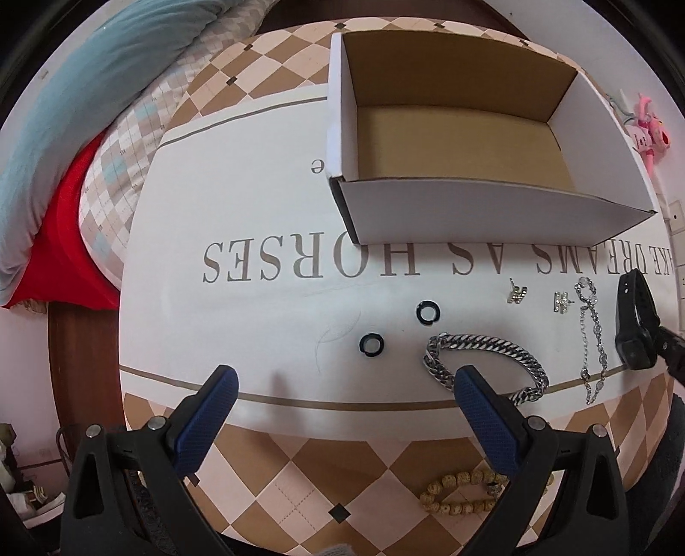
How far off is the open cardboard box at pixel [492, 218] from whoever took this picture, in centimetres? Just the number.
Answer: 10.8
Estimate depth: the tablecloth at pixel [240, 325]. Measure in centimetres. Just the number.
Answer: 15.6
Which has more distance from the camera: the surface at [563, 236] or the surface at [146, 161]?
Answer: surface at [146, 161]
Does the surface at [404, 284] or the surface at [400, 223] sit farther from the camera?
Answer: surface at [404, 284]
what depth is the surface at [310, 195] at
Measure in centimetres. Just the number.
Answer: 16.2
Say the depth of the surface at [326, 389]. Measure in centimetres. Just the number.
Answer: 14.3
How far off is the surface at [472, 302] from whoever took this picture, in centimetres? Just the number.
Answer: 13.8
